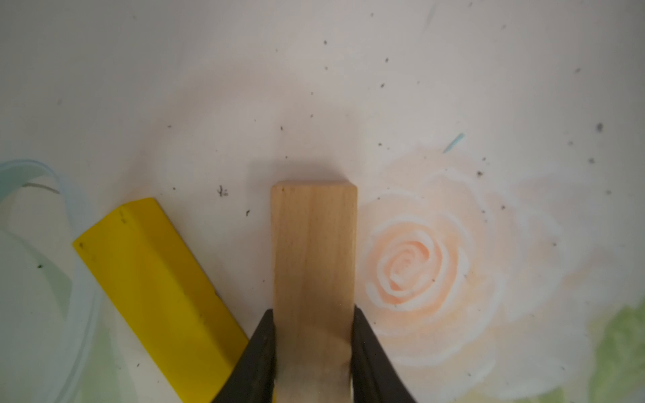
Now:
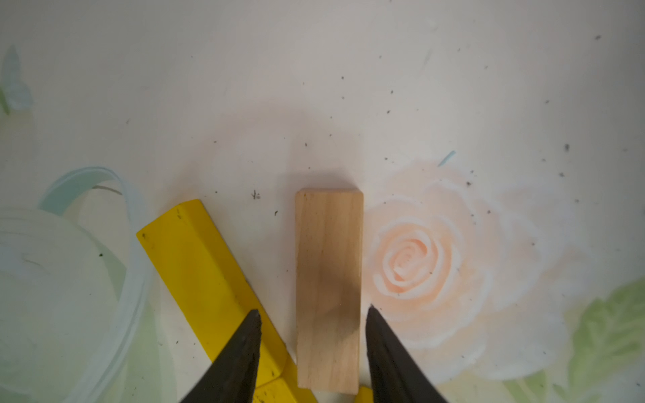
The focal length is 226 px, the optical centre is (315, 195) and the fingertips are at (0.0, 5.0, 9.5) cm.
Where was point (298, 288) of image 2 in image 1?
[277, 304]
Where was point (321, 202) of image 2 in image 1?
[305, 198]
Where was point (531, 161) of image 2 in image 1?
[555, 145]
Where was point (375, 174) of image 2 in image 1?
[367, 164]
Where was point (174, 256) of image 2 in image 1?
[120, 269]
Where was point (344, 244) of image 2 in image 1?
[334, 251]
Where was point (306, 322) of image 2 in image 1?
[287, 344]
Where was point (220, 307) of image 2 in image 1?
[182, 328]
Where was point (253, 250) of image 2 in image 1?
[222, 258]
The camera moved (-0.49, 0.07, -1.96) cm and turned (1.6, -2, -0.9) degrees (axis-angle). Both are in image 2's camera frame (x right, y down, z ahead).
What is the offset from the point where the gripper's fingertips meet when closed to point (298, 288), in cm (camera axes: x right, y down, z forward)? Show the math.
In image 1: (277, 304)
Lens distortion: small
With the camera's turn undone = (277, 304) rotated by (-1.6, 2, 0.9) degrees = (283, 311)
Shift in y = 311 - 288 = 23 px
Pixels from centre = 311 - 195 = 116 px
Depth = (focal length * move down - pixels from centre * move ahead) / shift = (226 * 0.07 - 116 * (-1.96)) / 23 = (15.82 - (-227.36)) / 23 = 243.18 / 23 = 10.6 cm
Right of the camera ≈ -0.8 cm
Down from the camera ≈ 4.1 cm
Offset = (right, down, depth) - fingertips = (-0.8, 4.1, 10.6) - (0.0, 5.0, 9.5) = (-0.8, -0.9, 1.1) cm
Between the fingers? maybe
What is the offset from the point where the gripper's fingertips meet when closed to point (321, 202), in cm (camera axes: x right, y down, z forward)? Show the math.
In image 1: (305, 198)
Lens distortion: small
With the camera's turn undone = (305, 198) rotated by (-1.6, 2, 0.9) degrees = (313, 204)
Shift in x = 313 - 321 = -8 px, too small to triangulate
Estimated depth ≈ 9.9 cm
Right of the camera = (x - centre x) * depth / focal length = (321 - 315) * 9.9 / 226 = 0.3 cm
Down from the camera = (y - centre y) * depth / focal length = (202 - 195) * 9.9 / 226 = 0.3 cm
Offset = (right, down, depth) - fingertips = (0.3, 0.3, 9.9) - (0.0, 5.0, 9.5) = (0.3, -4.7, 0.4) cm
Between the fingers? no
